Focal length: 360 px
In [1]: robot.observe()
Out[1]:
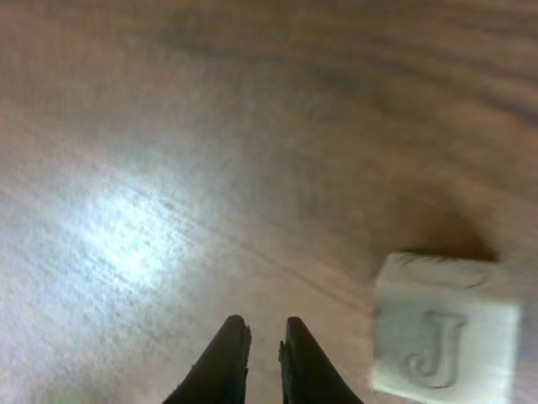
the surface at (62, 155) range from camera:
17.9 cm
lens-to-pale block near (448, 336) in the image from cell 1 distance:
8.4 cm
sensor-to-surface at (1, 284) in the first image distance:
21.9 cm
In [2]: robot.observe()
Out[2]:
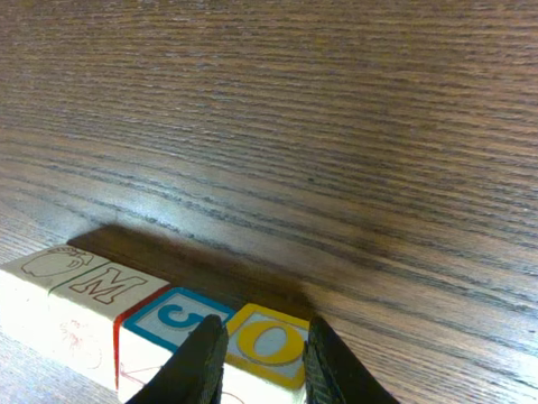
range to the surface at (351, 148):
10.2 cm
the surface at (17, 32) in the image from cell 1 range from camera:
18.2 cm
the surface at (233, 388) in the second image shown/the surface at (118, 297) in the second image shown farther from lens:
The surface at (118, 297) in the second image shown
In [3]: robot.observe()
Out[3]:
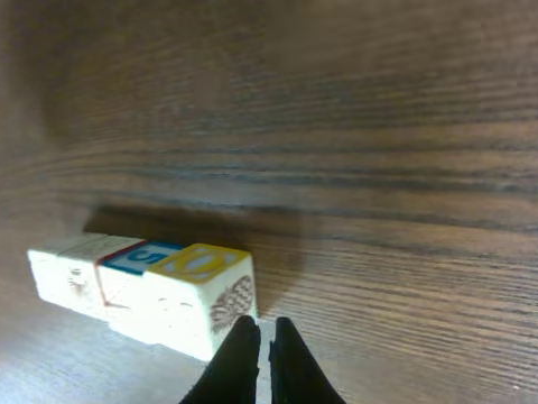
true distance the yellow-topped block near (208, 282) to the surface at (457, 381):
8.4 cm
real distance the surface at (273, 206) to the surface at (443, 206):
5.6 cm
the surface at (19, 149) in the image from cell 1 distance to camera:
19.4 cm
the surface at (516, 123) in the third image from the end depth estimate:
9.8 cm
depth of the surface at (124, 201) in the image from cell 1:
16.4 cm
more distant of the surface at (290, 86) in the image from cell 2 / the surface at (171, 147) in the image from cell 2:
The surface at (171, 147) in the image from cell 2
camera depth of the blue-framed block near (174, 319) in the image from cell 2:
11.9 cm
